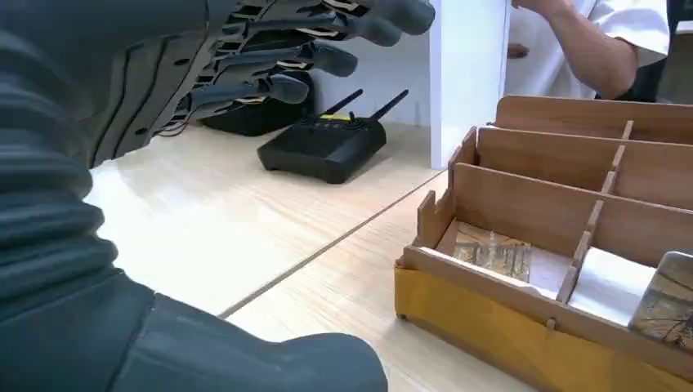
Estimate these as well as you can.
### What is the depth value of point column 548, row 159? Round it. Tell me briefly.
The camera is 26 centimeters from point column 548, row 159.

### How far is point column 548, row 63 from me, looking through this camera? Round it. Tell me briefly.
That's 71 centimeters.

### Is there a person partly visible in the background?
Yes

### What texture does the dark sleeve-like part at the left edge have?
Ridged, with bellows-like folds

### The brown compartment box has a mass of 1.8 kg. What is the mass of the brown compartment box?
1.8 kg

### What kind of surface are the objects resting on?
A light wooden tabletop

### Distance from camera to the black router seen at column 325, row 146 minus distance to point column 475, row 199: what is it? Round it. Tell me briefly.
It's 24 centimeters deeper.

